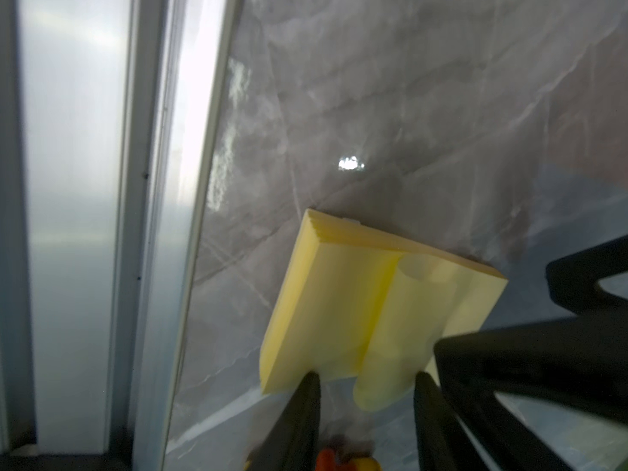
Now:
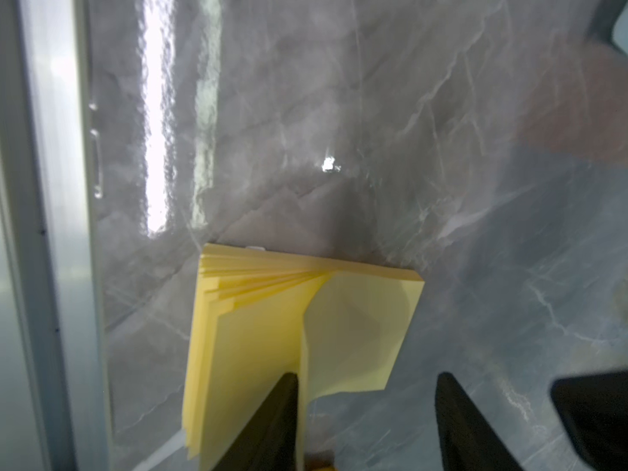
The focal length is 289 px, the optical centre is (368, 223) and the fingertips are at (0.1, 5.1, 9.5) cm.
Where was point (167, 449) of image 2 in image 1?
[223, 415]
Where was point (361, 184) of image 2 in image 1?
[465, 169]
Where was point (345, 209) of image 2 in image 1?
[444, 193]
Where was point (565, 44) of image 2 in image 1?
out of view
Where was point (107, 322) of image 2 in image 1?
[196, 276]
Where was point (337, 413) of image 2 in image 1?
[387, 403]
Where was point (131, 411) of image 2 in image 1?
[198, 372]
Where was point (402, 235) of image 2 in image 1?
[491, 228]
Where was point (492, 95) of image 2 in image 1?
[610, 94]
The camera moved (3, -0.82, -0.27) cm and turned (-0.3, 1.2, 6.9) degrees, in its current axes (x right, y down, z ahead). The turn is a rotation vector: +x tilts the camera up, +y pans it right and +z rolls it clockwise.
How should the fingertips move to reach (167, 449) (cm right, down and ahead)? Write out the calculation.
Match in image 1: (223, 415)
Lens distortion: small
Corrected for the turn = (223, 415) rotated by (0.3, -1.2, -6.9) degrees = (240, 431)
Parallax in x = 240 - 167 = 73 px
Pixels from centre = 240 - 368 = -128 px
Depth = (focal length * move right - pixels from centre * move ahead) / parallax = (289 * 3 - (-128) * (-0.27)) / 73 = (867 - 34.56) / 73 = 832.44 / 73 = 11.4 cm
Right of the camera ~ -7.9 cm
Down from the camera ~ 8.3 cm
From the fingertips = (right, down, depth) - fingertips = (-7.9, 8.3, 11.4) - (0.1, 5.1, 9.5) = (-8.0, 3.2, 1.9) cm
Is that point where the fingertips would close? no
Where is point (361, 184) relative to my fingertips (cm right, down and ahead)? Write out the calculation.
Match in image 1: (465, 169)
Lens distortion: small
Corrected for the turn = (465, 169) rotated by (0.3, -1.2, -6.9) degrees = (451, 157)
Parallax in x = 451 - 361 = 90 px
Pixels from centre = 451 - 368 = 83 px
Depth = (focal length * move right - pixels from centre * move ahead) / parallax = (289 * 3 - 83 * (-0.27)) / 90 = (867 - (-22.41)) / 90 = 889.41 / 90 = 9.9 cm
Right of the camera = (x - centre x) * depth / focal length = (361 - 368) * 9.9 / 289 = -0.2 cm
Down from the camera = (y - centre y) * depth / focal length = (184 - 223) * 9.9 / 289 = -1.3 cm
From the fingertips = (right, down, depth) - fingertips = (-0.2, -1.3, 9.9) - (0.1, 5.1, 9.5) = (-0.3, -6.4, 0.4) cm
Is that point where the fingertips would close? no
